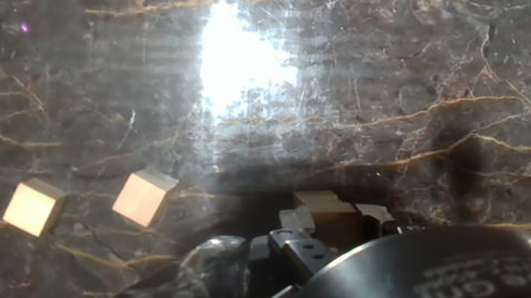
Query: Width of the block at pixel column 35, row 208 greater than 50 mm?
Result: no
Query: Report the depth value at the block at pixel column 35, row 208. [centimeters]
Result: approx. 23.7 cm
